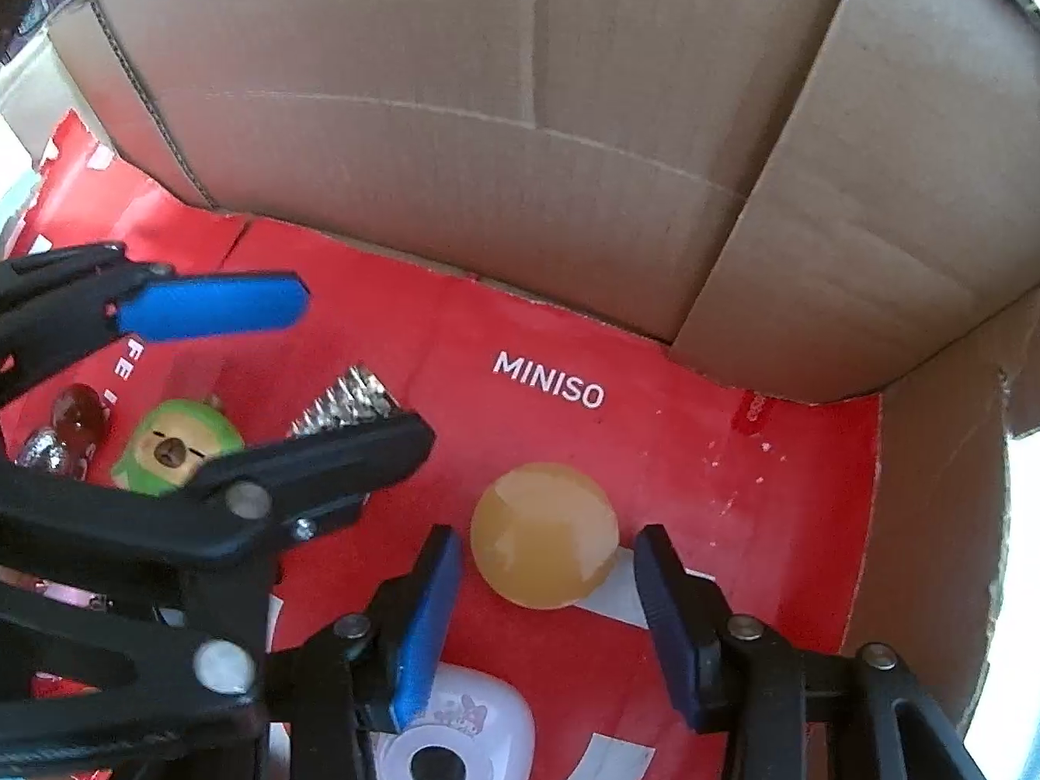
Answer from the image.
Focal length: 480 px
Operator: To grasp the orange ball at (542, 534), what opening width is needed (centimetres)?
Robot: My estimate is 3.7 cm.
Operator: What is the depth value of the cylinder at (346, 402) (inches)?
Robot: 4.3 in or so.
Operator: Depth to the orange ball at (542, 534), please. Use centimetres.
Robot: I'd estimate 11.2 cm.
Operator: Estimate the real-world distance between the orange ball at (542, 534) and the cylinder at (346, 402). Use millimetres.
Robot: The distance is about 58 mm.
